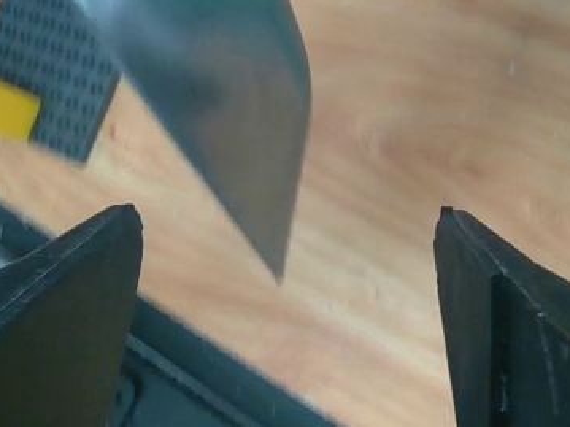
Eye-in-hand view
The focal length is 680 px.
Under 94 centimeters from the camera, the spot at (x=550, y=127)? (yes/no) Yes
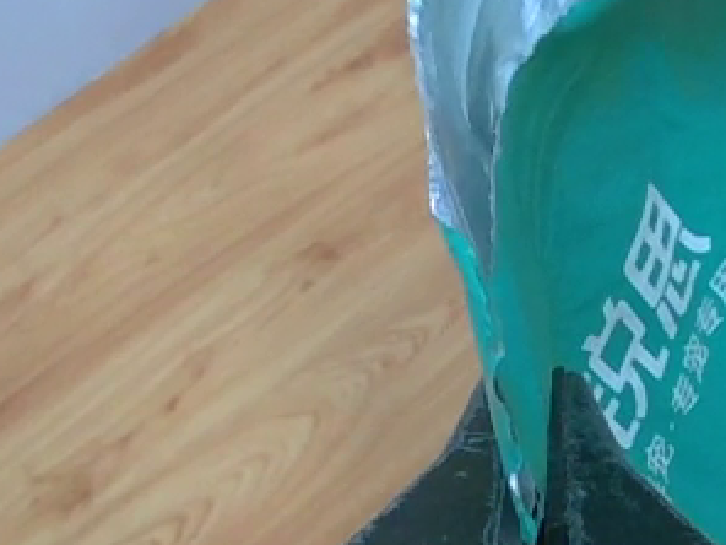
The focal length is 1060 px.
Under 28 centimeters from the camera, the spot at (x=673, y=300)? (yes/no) Yes
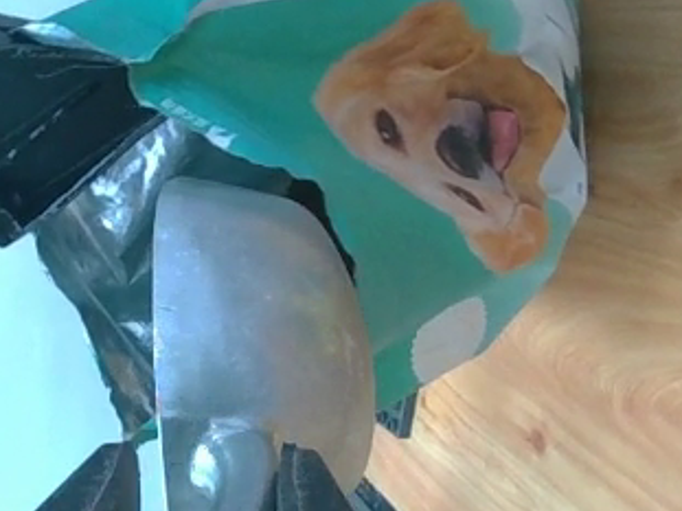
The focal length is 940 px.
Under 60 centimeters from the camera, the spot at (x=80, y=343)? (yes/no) No
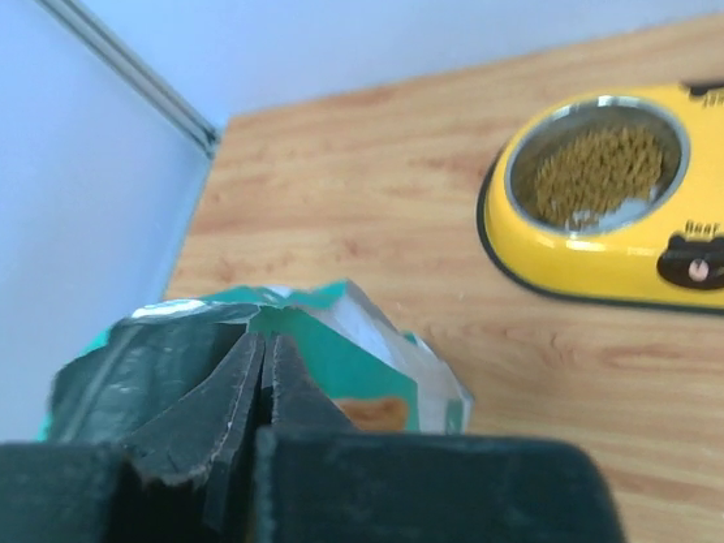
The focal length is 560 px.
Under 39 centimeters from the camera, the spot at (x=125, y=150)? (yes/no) No
